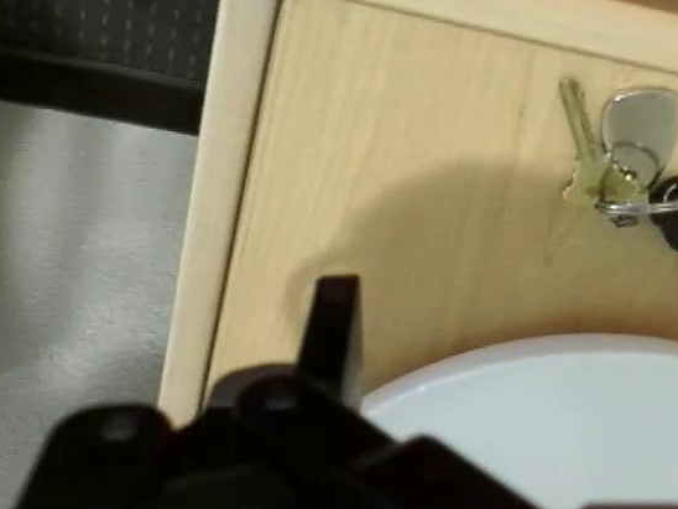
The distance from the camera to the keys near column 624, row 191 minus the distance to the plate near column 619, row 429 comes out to -7.2 cm.
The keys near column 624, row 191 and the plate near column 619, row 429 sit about 12.1 cm from each other.
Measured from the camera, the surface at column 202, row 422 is 12.2 cm away.
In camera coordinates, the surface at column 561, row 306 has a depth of 34.1 cm.
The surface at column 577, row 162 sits 30.0 cm from the camera.
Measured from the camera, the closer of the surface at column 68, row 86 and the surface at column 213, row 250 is the surface at column 213, row 250.
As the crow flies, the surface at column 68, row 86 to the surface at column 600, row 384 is 88.3 cm.
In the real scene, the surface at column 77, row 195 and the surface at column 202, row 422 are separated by 86.5 cm, point to point.
